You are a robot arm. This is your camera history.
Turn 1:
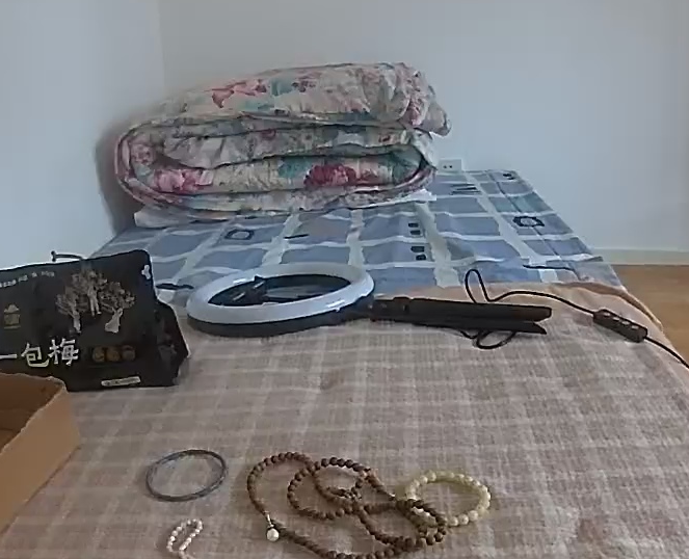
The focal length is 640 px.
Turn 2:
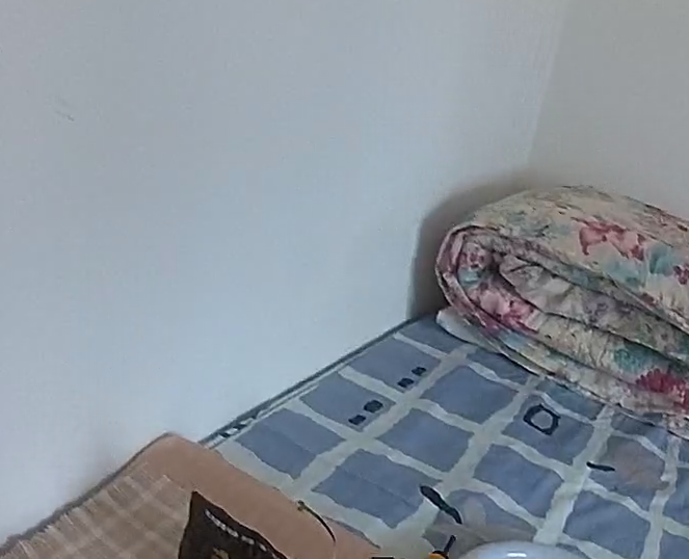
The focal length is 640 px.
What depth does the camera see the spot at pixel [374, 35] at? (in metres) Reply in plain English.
Close to 0.86 m.

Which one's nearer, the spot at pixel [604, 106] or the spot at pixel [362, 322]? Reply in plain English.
That's the spot at pixel [362, 322].

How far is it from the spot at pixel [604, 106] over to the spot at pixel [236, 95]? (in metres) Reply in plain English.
Just about 1.07 m.

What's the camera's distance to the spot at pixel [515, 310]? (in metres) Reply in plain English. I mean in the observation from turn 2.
Depth: 1.16 m.

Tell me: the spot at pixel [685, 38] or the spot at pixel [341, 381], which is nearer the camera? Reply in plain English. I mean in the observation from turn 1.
The spot at pixel [341, 381] is closer to the camera.

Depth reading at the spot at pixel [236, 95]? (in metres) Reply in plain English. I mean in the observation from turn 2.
Roughly 0.69 m from the viewpoint.

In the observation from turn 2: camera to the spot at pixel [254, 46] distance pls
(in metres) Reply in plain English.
It's roughly 0.69 m from the lens.

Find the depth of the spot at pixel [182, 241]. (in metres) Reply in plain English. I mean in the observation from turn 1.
I'd estimate 1.32 m.

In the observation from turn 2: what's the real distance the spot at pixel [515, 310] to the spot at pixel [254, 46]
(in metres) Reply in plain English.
Approximately 0.71 m.

